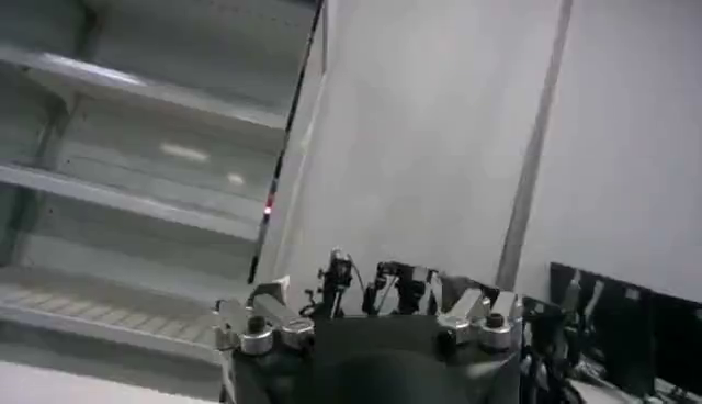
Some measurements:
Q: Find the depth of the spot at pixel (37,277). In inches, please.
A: 48.4in
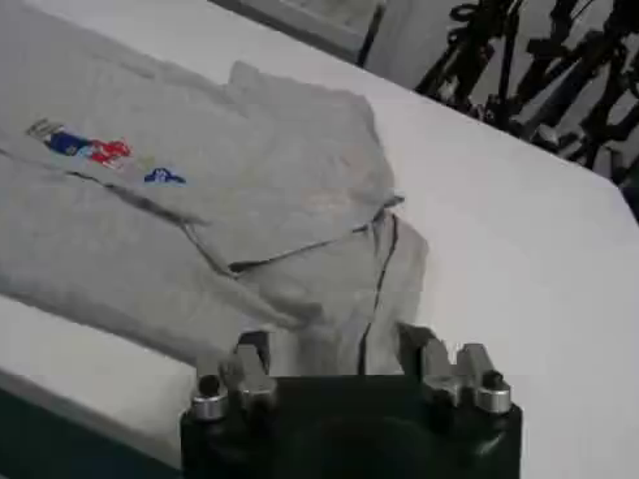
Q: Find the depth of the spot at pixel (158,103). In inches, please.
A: 16.0in
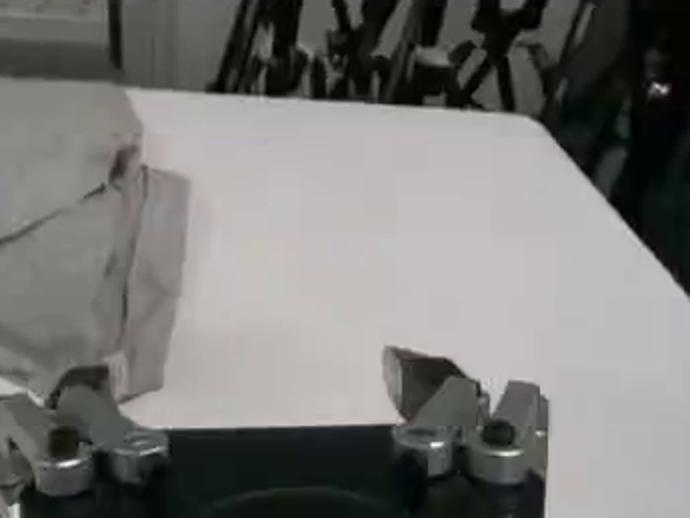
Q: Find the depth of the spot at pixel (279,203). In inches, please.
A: 19.4in
